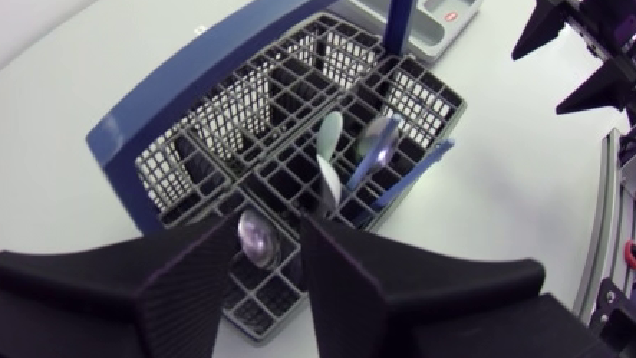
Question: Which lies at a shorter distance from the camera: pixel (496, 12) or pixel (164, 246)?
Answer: Pixel (164, 246)

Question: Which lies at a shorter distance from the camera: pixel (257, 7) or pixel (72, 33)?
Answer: Pixel (257, 7)

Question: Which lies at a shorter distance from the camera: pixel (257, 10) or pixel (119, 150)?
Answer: Pixel (119, 150)

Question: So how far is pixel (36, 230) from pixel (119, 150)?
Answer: 30.3 cm

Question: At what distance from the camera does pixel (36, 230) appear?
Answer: 25.1 cm

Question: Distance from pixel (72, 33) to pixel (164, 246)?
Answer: 56.1 cm

